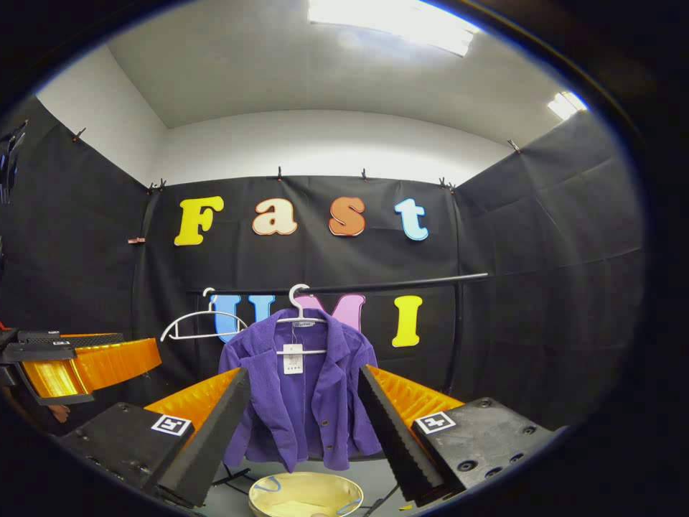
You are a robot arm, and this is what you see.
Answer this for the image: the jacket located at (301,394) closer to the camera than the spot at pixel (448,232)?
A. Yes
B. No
A

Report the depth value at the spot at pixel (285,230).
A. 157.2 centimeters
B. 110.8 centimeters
B

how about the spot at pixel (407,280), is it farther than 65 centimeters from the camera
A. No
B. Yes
B

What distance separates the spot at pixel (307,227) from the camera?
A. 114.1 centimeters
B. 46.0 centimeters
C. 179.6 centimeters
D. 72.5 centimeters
A

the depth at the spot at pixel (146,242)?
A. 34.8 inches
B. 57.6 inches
A

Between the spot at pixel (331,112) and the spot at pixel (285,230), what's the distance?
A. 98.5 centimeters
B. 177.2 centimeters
B

